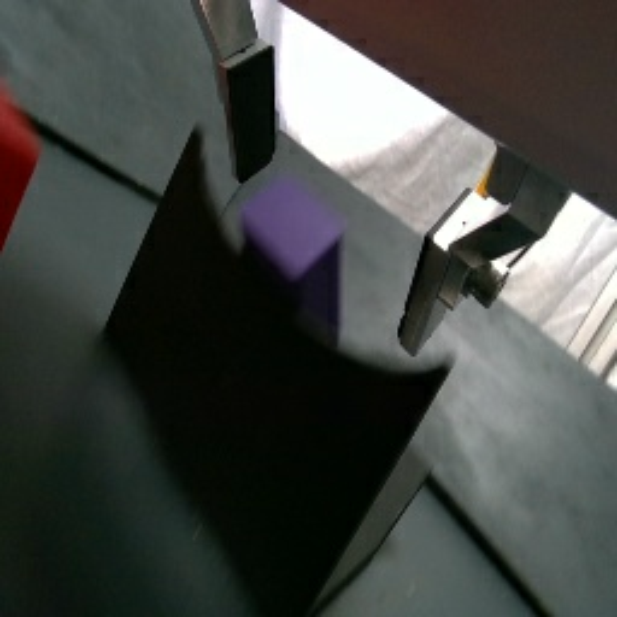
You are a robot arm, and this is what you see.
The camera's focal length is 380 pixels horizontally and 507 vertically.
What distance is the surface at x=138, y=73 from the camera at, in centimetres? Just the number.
37.4

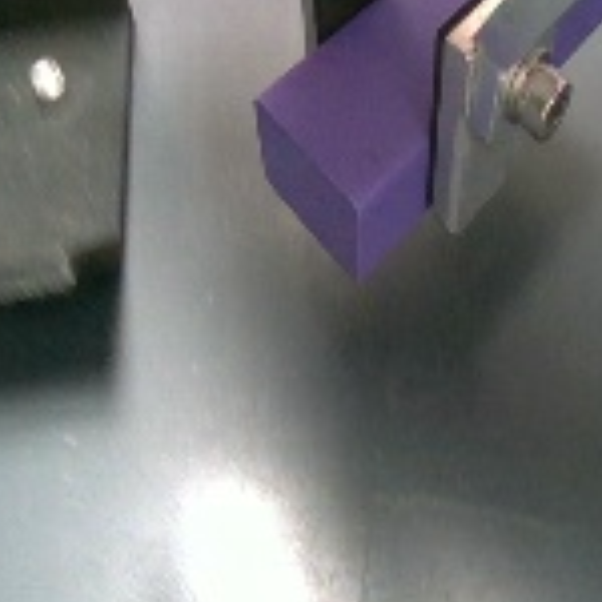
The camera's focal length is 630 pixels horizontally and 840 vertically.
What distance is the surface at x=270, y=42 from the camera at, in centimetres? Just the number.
21.8

